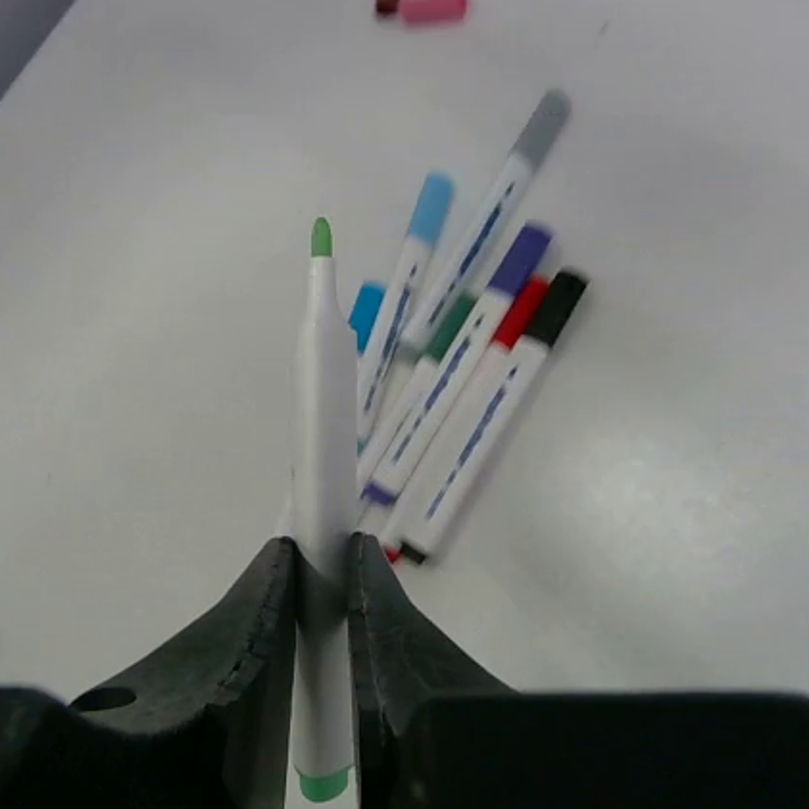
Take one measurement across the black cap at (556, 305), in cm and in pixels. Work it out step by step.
Physical size: about 2.8 cm
Edge pixels: (538, 339), (576, 271)
Size in the image = sqrt((576 - 538)^2 + (339 - 271)^2) = 78 px
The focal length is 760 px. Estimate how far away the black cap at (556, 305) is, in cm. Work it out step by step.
Depth = focal length * physical size / size in the image = 760 * 2.8 / 78 = 27.3 cm
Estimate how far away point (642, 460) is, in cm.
25.5
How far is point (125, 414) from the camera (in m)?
0.372
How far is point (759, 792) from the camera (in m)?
0.031
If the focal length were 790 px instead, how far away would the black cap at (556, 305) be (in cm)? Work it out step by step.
Depth = focal length * physical size / size in the image = 790 * 2.8 / 78 = 28.4 cm
